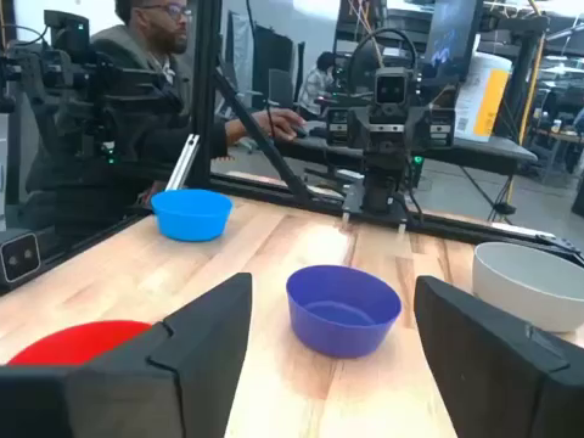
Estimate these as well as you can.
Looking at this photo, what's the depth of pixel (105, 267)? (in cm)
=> 48.1 cm, roughly.
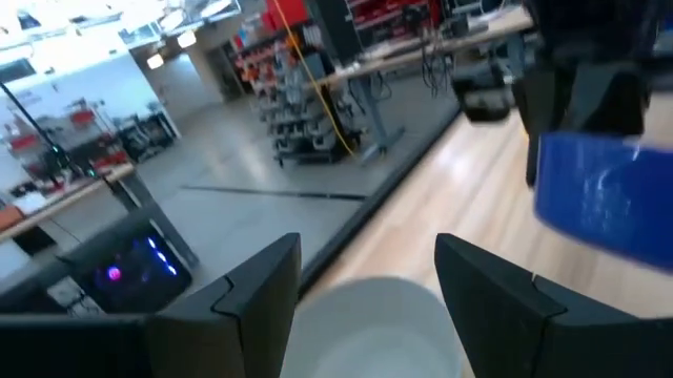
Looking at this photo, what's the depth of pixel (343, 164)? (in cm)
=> 314.3 cm, roughly.
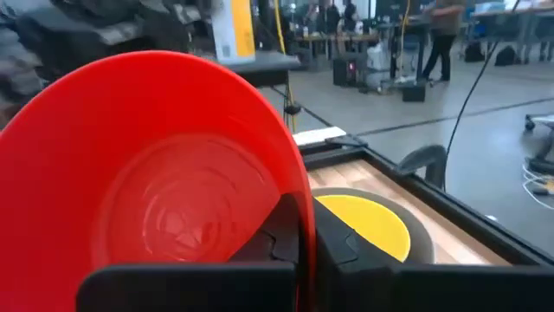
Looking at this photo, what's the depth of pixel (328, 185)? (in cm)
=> 43.5 cm, roughly.
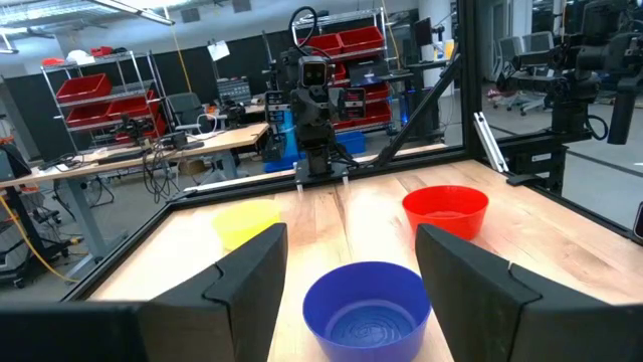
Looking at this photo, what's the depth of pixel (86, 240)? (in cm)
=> 262.3 cm, roughly.
